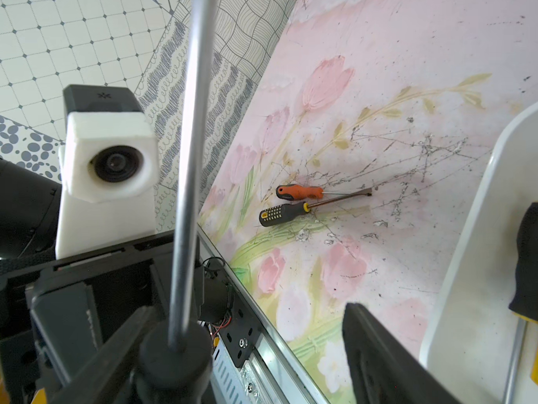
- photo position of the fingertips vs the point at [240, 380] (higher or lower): Higher.
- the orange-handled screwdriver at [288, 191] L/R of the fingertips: Right.
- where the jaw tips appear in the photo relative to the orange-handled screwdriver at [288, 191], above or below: Below.
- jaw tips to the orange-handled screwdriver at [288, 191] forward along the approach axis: 12 in.
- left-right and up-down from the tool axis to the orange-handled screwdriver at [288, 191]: 3 in to the right, 5 in down.
